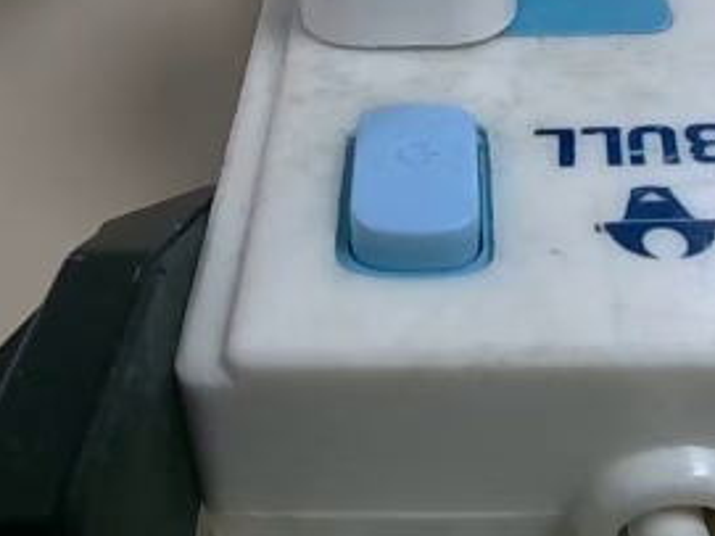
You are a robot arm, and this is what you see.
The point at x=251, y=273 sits 8.4 centimeters from the camera.
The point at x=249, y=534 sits 9.3 centimeters from the camera.
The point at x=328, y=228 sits 8.8 centimeters from the camera.
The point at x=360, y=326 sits 8.0 centimeters from the camera.
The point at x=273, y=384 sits 7.9 centimeters from the camera.
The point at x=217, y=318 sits 8.3 centimeters from the camera.
